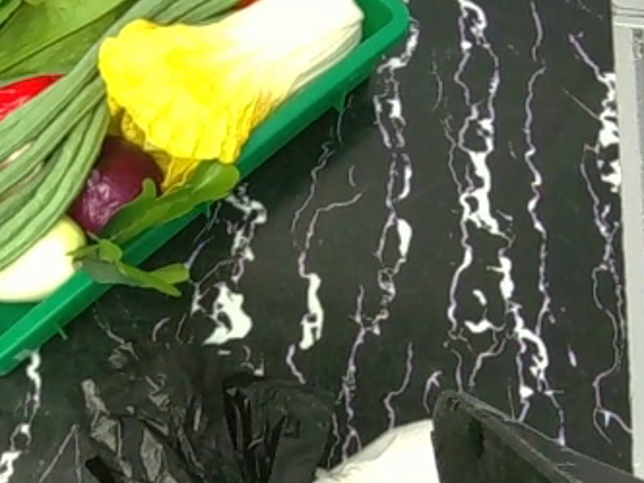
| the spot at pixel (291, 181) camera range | 0.539 m |
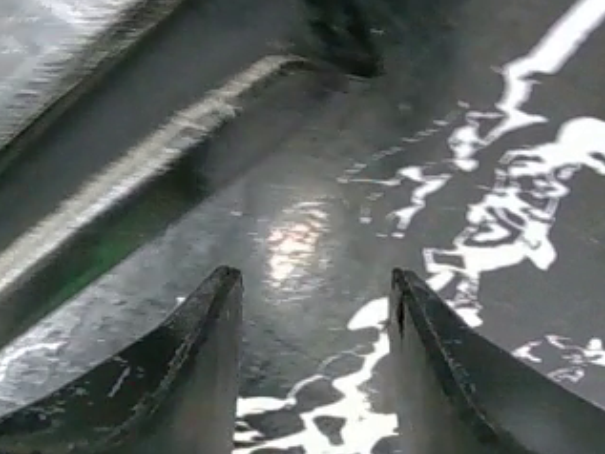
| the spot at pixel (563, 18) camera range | 0.127 m |
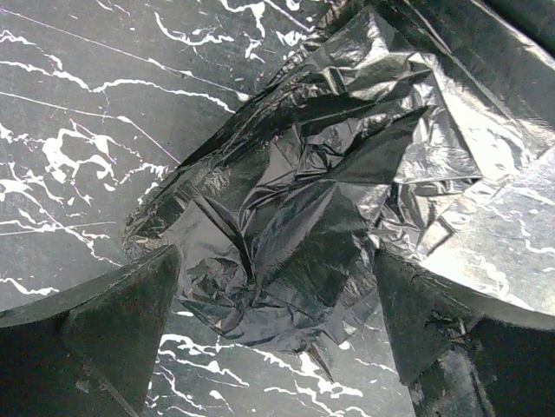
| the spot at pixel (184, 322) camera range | 0.205 m |
